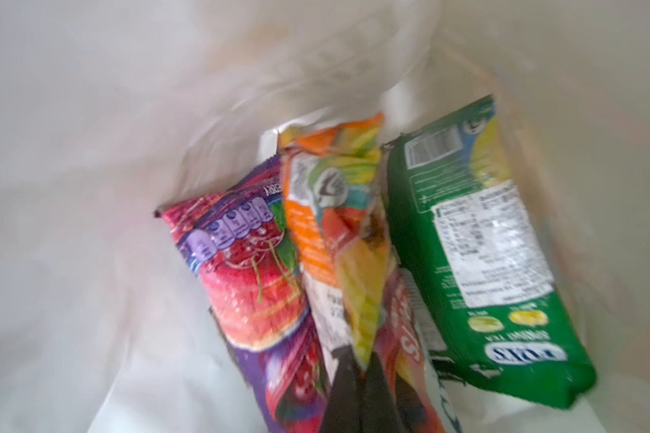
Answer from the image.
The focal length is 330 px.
Input: Is a leftward sweep from the image centre the one that risks meeting the green packet at (483, 249)?
Output: no
Input: A bar sliding in from the left side of the image would reach which one last, the green packet at (483, 249) or the purple packet at (243, 279)?
Output: the green packet
